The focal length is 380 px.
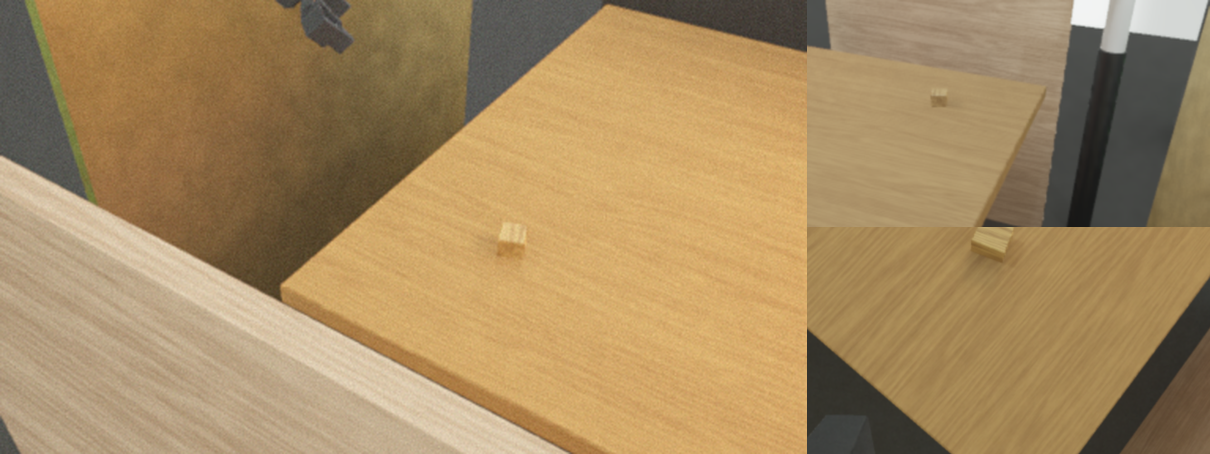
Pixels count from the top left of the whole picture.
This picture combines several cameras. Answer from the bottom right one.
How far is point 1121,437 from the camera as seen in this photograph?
3.639 ft

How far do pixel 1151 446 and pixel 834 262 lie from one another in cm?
87.0

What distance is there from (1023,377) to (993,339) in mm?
50

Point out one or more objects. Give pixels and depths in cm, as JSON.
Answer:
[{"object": "block", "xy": [991, 238], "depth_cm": 38.8}]

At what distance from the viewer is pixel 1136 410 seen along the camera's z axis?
113.1cm

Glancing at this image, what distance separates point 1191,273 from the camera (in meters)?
0.437

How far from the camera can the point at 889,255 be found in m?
0.399

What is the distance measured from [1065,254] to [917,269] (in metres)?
0.162

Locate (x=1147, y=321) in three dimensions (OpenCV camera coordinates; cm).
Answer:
(15.1, -2.0, 41.9)

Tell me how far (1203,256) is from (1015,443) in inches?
11.87

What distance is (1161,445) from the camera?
3.062 feet

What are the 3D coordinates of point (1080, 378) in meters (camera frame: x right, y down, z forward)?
(0.075, 0.040, 0.397)

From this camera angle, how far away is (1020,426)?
38.0 cm

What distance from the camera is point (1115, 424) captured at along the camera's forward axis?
1.115m

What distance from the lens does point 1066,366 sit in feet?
1.306
